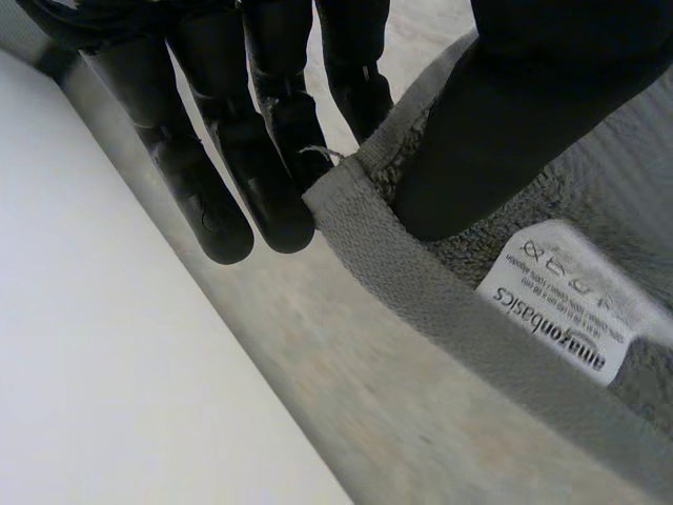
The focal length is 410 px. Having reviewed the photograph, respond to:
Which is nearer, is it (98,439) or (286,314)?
(98,439)

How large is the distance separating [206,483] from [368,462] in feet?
0.690

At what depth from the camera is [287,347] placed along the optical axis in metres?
0.616

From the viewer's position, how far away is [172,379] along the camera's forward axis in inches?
19.16

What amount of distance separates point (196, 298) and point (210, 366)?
163mm

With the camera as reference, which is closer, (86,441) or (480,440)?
(86,441)

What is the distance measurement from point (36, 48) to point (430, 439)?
1230 millimetres

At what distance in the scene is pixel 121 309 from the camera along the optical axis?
0.526 meters

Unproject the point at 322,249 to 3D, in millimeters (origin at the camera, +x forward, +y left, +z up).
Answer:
(636, 23, 9)

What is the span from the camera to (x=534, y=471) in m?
0.441

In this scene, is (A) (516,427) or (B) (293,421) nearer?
(A) (516,427)

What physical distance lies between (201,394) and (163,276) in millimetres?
254

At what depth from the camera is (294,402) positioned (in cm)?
58.7

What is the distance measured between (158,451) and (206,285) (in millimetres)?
355

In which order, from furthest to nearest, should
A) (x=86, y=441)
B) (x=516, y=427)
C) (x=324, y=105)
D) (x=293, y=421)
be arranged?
(x=324, y=105)
(x=293, y=421)
(x=516, y=427)
(x=86, y=441)

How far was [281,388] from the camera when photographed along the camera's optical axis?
601mm

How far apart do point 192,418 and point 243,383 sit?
0.116 meters

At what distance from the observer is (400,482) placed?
0.499m

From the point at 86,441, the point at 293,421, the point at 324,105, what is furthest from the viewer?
the point at 324,105

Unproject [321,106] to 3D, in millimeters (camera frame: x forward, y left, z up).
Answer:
(710, 28, 257)

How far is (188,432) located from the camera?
1.430 ft

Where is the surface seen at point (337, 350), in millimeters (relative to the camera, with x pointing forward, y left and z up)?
(579, 1, -133)

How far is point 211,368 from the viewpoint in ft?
1.809
